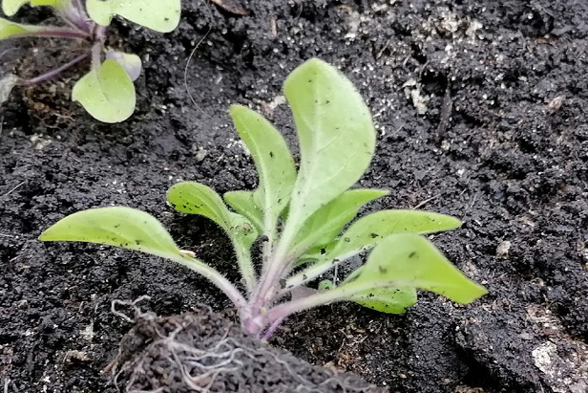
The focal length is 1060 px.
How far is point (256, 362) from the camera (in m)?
0.176
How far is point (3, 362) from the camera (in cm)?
20.1
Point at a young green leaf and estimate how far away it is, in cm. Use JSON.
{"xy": [133, 237], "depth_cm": 18.3}
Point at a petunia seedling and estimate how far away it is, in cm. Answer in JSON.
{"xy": [300, 218], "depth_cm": 18.9}
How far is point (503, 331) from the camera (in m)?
0.202
